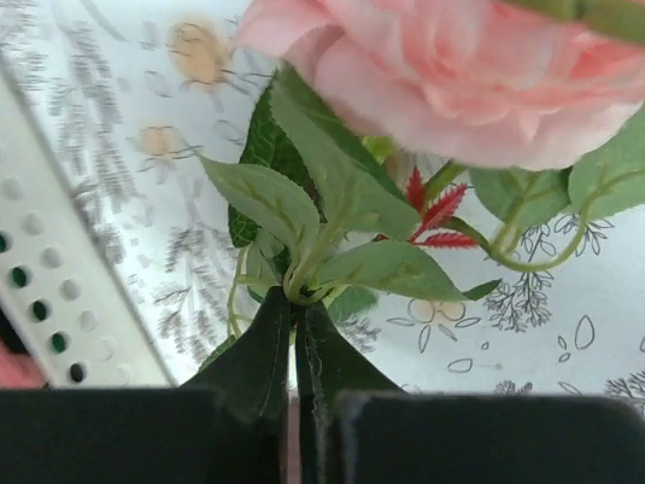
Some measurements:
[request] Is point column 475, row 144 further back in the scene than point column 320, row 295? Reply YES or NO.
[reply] NO
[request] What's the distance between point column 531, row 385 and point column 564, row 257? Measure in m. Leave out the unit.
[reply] 0.045
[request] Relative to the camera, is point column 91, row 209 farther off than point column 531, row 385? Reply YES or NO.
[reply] YES
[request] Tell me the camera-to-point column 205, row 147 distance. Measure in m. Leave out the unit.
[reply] 0.170
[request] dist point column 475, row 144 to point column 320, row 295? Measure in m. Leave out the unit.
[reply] 0.057
